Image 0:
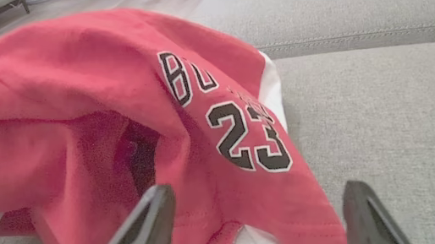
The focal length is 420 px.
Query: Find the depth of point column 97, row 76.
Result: 17.6 cm
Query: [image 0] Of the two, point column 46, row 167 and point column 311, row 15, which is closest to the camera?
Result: point column 46, row 167
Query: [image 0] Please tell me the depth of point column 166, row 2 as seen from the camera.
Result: 250.8 cm
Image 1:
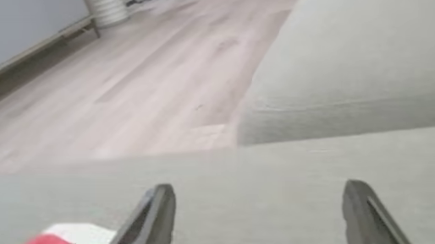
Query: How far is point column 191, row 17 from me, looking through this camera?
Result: 282.1 cm
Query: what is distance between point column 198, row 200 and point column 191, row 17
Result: 263.8 cm
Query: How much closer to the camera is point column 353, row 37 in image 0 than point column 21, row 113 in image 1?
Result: 147.8 cm
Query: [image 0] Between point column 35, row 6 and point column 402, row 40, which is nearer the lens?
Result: point column 402, row 40
